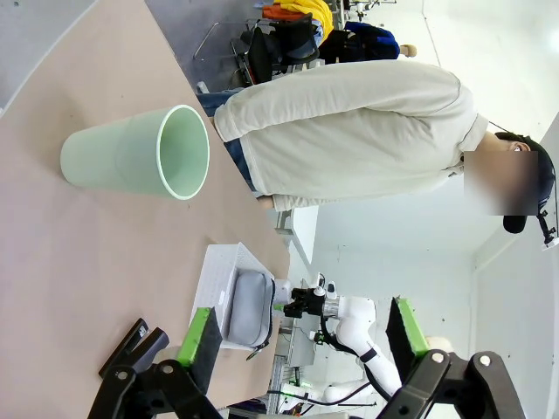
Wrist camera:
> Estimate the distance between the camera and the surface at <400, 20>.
346 centimeters
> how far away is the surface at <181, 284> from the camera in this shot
56 centimeters
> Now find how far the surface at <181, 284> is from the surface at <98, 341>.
22 centimeters
